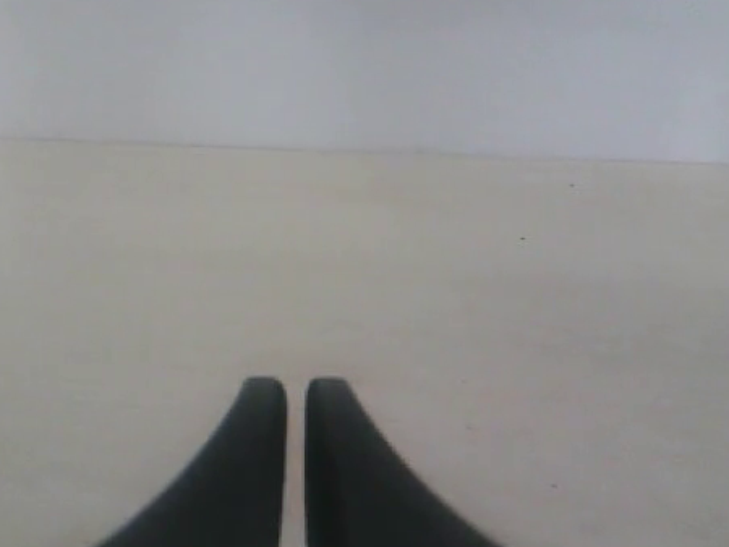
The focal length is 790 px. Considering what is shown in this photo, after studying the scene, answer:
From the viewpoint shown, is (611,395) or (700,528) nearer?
(700,528)

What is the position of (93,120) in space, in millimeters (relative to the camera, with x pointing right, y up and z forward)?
(-251, 142, 720)

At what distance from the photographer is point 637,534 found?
0.353m

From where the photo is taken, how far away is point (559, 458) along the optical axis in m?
0.390

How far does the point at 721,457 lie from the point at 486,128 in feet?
1.183

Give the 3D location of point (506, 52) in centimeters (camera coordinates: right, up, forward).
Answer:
(11.2, 17.6, 64.3)

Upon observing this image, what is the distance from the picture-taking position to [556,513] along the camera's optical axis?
1.185 ft

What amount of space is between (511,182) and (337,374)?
0.283m

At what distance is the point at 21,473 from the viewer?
37.5cm

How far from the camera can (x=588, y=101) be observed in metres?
0.659

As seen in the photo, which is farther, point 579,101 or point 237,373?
point 579,101

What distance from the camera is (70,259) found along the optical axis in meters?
0.544

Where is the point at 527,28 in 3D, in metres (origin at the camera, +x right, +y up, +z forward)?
(0.126, 0.192, 0.630)

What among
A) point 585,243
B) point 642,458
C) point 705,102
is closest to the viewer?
point 642,458

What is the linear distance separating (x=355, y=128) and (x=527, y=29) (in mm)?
162

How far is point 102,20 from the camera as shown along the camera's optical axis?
66.5 centimetres

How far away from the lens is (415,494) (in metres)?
0.084

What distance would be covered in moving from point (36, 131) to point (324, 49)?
292mm

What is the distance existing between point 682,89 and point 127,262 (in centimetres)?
44.7

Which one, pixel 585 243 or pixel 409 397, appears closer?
pixel 409 397

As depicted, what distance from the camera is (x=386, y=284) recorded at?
0.521 metres

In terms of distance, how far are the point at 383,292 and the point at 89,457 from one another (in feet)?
0.687

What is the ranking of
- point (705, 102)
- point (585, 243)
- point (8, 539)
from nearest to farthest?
point (8, 539), point (585, 243), point (705, 102)
